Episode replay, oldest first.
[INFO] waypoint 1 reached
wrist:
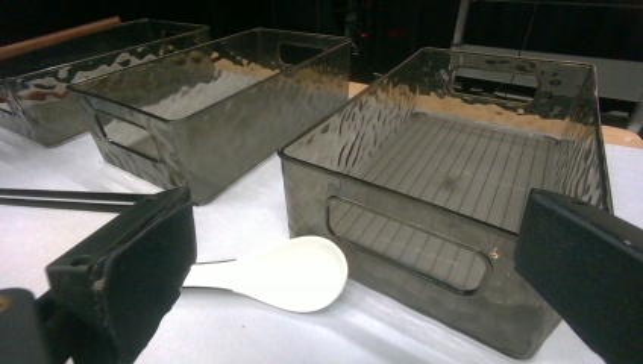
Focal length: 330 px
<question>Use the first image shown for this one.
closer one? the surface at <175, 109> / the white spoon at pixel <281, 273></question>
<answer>the white spoon at pixel <281, 273></answer>
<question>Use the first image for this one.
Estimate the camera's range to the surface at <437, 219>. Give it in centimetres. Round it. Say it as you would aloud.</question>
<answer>fourteen centimetres</answer>
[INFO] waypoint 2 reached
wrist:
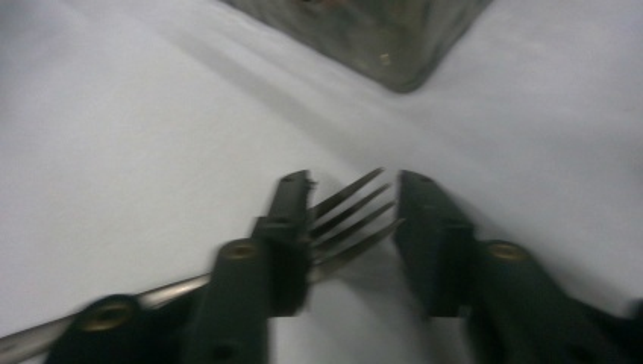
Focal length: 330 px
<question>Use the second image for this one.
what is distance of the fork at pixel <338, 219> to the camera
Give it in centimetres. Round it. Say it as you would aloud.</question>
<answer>twelve centimetres</answer>
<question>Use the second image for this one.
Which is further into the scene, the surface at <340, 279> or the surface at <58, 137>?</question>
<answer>the surface at <58, 137></answer>
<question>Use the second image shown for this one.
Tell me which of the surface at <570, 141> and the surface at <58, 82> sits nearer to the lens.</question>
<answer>the surface at <570, 141></answer>
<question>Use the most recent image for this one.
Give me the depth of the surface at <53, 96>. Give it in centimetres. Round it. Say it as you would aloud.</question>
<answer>nineteen centimetres</answer>
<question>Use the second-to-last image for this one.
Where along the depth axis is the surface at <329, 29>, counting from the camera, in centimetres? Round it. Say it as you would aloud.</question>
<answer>one hundred ninety-five centimetres</answer>
